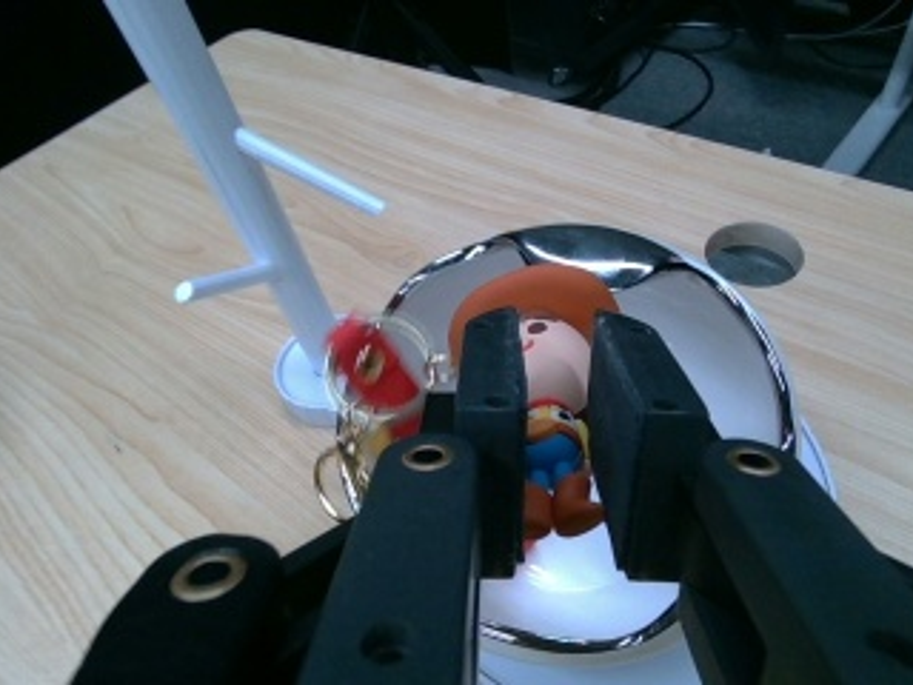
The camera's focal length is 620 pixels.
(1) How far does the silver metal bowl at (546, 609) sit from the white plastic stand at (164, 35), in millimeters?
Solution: 193 millimetres
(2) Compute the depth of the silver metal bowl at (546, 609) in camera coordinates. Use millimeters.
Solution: 165 millimetres
